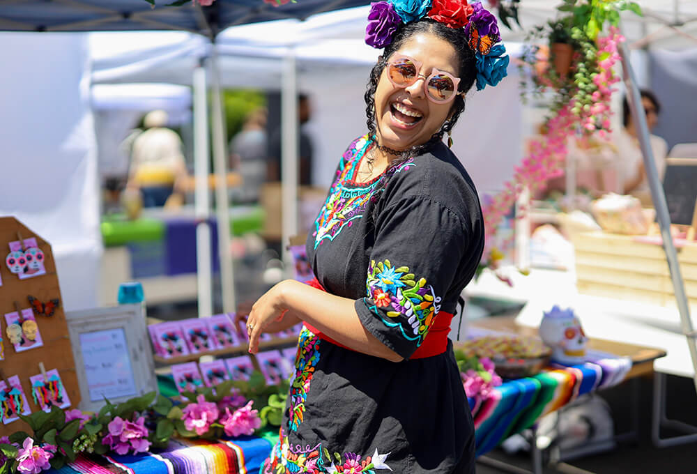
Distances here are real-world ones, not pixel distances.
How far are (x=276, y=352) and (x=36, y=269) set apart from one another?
0.79 meters

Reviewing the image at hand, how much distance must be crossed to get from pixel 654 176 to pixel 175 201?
638 centimetres

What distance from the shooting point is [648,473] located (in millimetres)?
3344

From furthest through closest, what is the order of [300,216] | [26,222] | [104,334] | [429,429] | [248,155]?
[248,155] → [300,216] → [26,222] → [104,334] → [429,429]

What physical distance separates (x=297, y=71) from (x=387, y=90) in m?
5.27

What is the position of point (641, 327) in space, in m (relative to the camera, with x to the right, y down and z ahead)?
(1.36, 0.42, 3.36)

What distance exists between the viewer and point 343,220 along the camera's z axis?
132 cm

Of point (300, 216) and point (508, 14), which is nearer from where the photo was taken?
point (508, 14)

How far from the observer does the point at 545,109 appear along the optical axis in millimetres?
6027

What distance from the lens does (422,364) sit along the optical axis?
52.2 inches

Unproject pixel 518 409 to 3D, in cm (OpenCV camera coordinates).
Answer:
(57, 58, 243)

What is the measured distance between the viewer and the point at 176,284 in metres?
6.61

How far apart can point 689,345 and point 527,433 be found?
3.57ft

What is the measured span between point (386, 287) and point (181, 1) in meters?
1.02

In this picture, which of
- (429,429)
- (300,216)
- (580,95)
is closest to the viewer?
(429,429)

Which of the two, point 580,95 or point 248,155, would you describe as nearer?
point 580,95

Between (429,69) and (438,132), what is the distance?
0.12 metres

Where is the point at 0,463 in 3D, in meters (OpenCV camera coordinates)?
(-0.79, 0.52, 1.65)

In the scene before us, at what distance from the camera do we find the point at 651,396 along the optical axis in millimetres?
4473

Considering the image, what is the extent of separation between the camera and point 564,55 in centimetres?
257

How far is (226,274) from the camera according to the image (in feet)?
15.5

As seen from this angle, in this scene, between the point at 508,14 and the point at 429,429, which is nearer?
the point at 429,429

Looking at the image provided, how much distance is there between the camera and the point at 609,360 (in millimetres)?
2730
